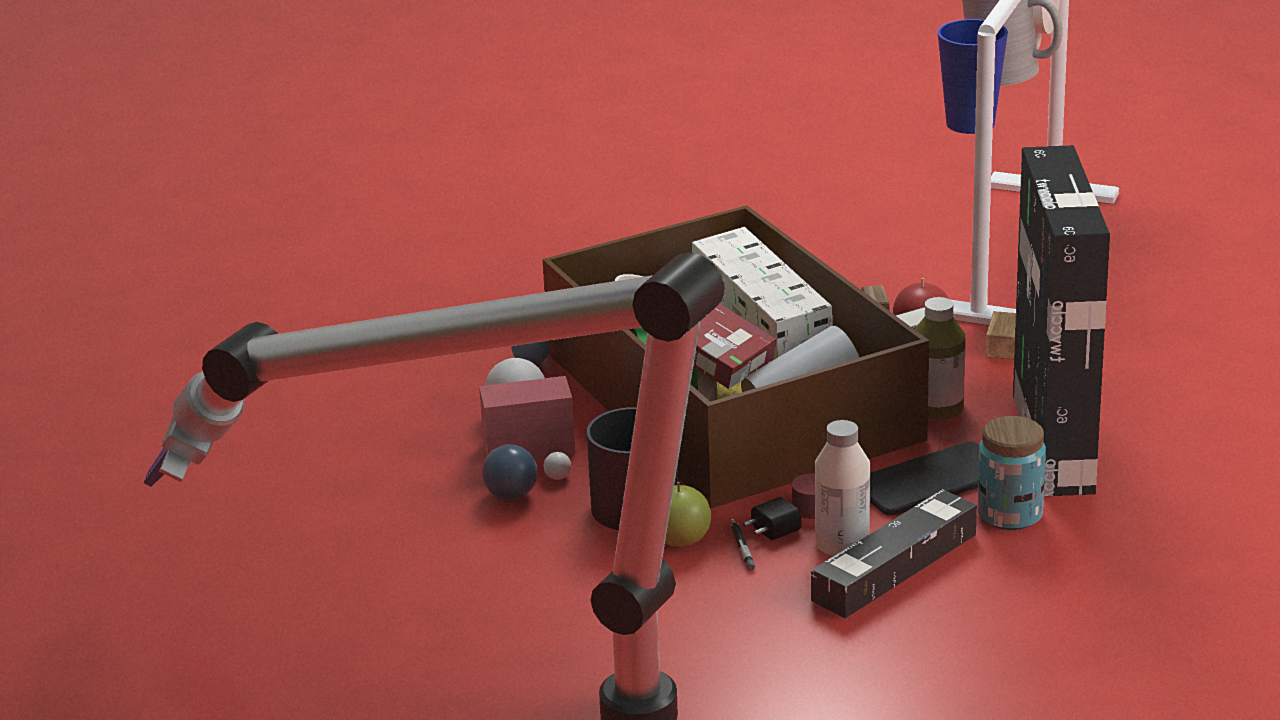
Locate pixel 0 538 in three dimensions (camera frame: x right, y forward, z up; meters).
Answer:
(-0.648, 2.614, -0.181)

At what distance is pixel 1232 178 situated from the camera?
3245 millimetres

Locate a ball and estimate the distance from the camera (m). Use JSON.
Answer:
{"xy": [557, 466], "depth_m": 2.655}

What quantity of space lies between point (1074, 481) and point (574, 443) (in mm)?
520

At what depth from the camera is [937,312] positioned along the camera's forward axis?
270.4cm

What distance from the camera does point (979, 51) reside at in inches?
109.53

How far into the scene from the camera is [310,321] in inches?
118.18

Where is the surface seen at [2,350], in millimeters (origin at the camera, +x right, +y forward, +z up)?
(-733, 2968, 11)

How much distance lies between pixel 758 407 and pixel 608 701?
1.396 ft

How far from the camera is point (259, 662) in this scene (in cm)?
240.7

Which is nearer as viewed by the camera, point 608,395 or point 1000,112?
point 608,395

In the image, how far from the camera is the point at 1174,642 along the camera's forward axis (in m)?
2.380

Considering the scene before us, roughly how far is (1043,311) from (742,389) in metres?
0.337

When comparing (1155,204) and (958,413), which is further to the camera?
(1155,204)

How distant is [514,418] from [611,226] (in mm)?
566

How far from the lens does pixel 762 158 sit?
3.352 meters

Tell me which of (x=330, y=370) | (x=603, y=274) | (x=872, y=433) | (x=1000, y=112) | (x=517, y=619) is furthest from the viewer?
(x=1000, y=112)

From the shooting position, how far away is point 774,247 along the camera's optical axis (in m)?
2.905
